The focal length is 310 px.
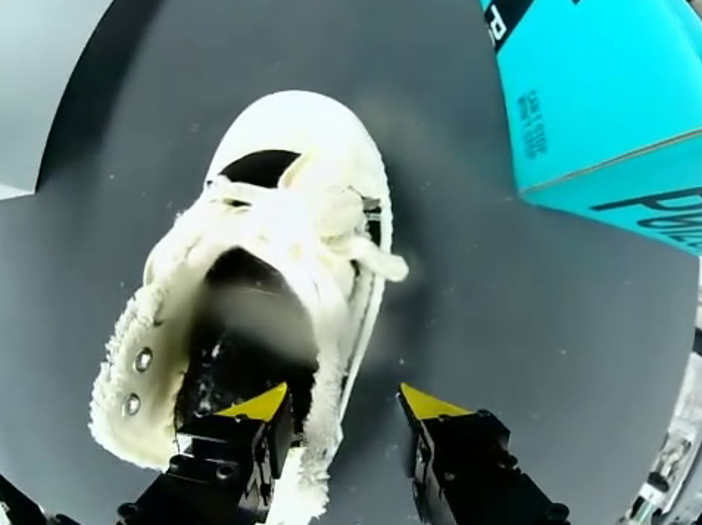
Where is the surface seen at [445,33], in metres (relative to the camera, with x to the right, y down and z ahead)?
(0.075, -0.184, 0.190)

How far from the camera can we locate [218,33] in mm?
174

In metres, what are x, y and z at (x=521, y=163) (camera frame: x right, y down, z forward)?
(0.114, -0.067, 0.179)

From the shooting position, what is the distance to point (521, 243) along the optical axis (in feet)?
0.62

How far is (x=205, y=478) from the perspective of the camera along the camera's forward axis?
0.06 m

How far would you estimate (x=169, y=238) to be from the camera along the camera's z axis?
0.310ft

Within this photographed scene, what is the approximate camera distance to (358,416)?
0.577ft

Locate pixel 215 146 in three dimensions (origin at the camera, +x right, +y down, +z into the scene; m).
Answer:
(-0.085, -0.074, 0.173)

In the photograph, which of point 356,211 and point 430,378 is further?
point 430,378

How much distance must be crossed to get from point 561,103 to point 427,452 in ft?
0.60

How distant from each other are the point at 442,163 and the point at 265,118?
11.4 centimetres

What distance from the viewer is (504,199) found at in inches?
7.44

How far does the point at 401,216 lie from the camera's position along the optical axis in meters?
0.18

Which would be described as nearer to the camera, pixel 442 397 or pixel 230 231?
pixel 230 231

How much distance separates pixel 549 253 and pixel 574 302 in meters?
0.05

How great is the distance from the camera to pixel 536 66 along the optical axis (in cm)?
14.5

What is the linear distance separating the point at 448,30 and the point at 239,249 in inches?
9.25

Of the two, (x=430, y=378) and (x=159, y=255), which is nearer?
(x=159, y=255)

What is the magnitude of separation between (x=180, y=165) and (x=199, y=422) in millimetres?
160

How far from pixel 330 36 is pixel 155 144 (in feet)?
0.47

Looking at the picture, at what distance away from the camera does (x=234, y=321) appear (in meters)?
0.10
